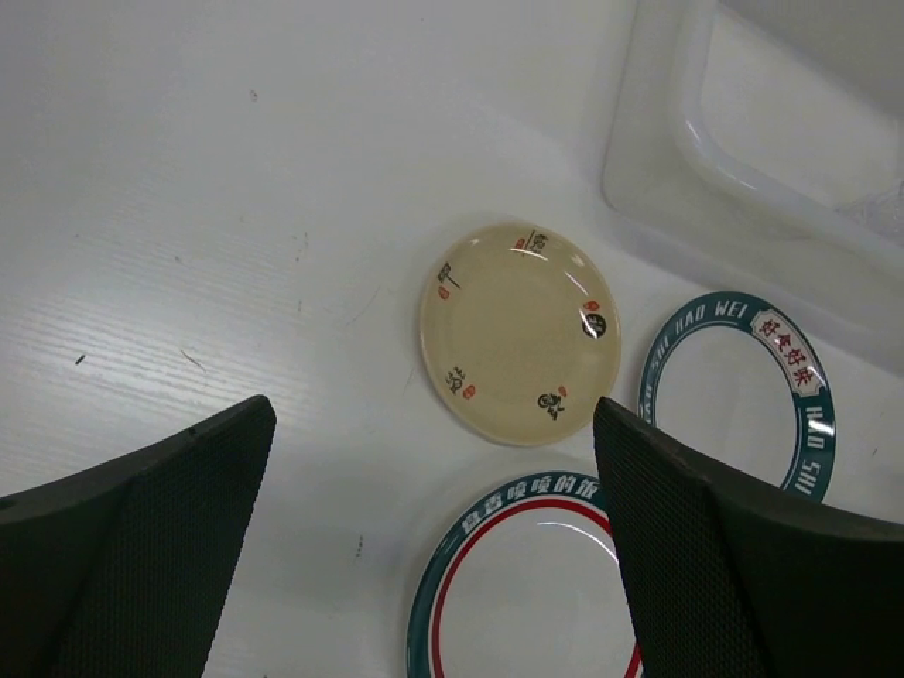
the cream plate near (519, 318) side relative to gripper (left/right): Right.
